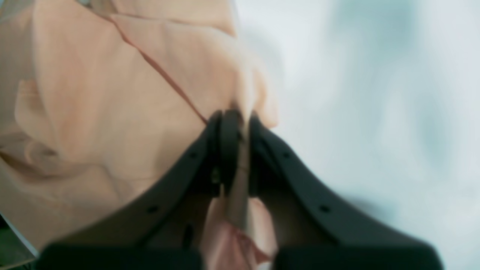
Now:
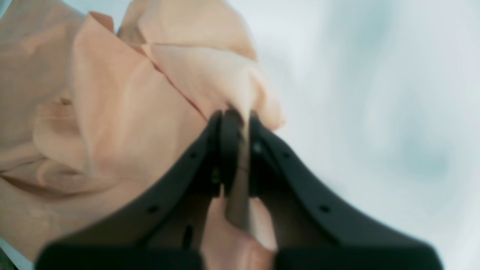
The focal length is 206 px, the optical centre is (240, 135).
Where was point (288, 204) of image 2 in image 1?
on the gripper
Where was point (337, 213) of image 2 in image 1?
on the gripper
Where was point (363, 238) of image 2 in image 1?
on the gripper
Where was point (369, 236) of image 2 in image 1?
on the gripper
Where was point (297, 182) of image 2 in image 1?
on the gripper
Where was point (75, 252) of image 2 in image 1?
on the gripper
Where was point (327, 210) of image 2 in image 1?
on the gripper
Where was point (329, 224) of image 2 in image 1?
on the gripper
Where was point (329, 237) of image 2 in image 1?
on the gripper
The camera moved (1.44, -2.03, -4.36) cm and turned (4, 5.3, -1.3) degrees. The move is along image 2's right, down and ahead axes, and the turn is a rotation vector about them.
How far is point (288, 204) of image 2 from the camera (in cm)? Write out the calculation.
Match in image 1: it moves with the camera, so can't triangulate
Depth ≈ 7.0 cm
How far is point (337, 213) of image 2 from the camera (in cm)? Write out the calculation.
Match in image 1: it moves with the camera, so can't triangulate
Depth ≈ 5.6 cm
